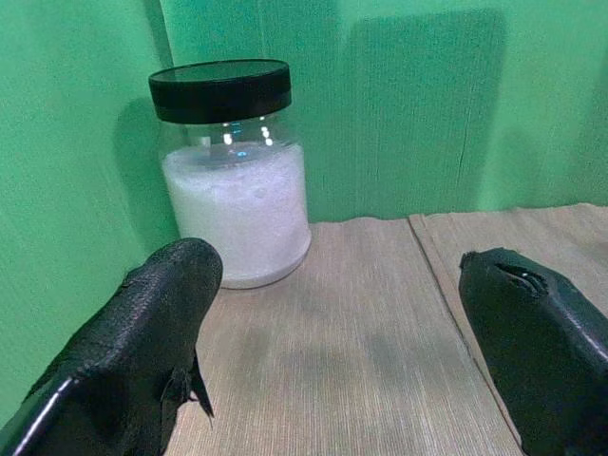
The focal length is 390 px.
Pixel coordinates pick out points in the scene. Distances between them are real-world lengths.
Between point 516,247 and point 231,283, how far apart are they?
0.254 m

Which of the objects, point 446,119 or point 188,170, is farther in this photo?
point 446,119

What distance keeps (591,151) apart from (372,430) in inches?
12.65

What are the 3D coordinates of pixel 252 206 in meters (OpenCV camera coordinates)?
(-0.038, -0.015, 0.271)

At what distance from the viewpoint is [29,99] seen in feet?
0.618

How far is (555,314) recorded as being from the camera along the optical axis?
6.6 cm

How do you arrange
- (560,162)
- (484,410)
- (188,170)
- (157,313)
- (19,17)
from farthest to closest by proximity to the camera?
(560,162) → (188,170) → (484,410) → (19,17) → (157,313)

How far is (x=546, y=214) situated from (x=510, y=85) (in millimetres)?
140

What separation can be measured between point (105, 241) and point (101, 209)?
0.067 ft

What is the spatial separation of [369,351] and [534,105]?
0.833 feet

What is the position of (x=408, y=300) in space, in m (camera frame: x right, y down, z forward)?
(0.077, 0.055, 0.294)

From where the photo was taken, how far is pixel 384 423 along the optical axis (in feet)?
0.694

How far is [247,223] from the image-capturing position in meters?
0.275

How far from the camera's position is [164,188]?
1.006 feet

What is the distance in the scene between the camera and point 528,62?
311mm

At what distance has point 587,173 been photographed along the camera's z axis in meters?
0.362

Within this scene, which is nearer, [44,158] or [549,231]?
[44,158]

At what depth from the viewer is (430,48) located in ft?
1.004

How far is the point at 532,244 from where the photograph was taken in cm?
35.1

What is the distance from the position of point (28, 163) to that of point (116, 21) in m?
0.122

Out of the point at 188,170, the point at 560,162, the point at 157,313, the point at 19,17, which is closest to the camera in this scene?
the point at 157,313

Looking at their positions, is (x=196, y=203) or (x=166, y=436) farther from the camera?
(x=196, y=203)

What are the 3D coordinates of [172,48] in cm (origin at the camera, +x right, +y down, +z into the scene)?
(-10.7, -14.3, 30.7)
